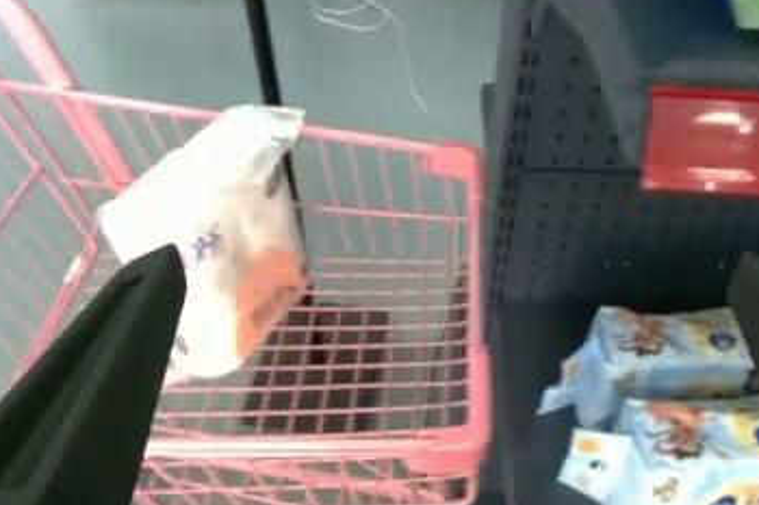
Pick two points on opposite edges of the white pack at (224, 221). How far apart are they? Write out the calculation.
Physical size ≈ 17.2 cm
Endpoints: (189, 140), (270, 327)
Size in pixels = √((270 − 189)² + (327 − 140)²) = 204 px
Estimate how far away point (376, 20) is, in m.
2.215
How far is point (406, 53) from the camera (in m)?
2.094
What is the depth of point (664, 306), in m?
0.781
